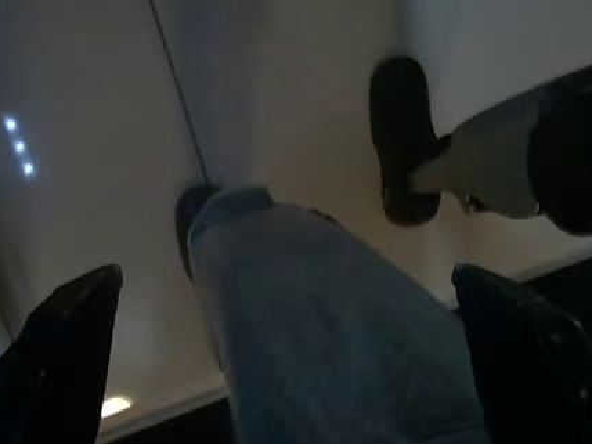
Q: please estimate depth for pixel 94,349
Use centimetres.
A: about 9.3 cm
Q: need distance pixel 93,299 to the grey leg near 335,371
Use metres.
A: about 0.059 m
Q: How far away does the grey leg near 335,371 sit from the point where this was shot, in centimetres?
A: about 12.7 cm
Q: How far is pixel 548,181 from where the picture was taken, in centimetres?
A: about 34.7 cm
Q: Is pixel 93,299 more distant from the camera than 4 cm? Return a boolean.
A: true
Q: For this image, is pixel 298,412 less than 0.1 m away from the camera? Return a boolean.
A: false
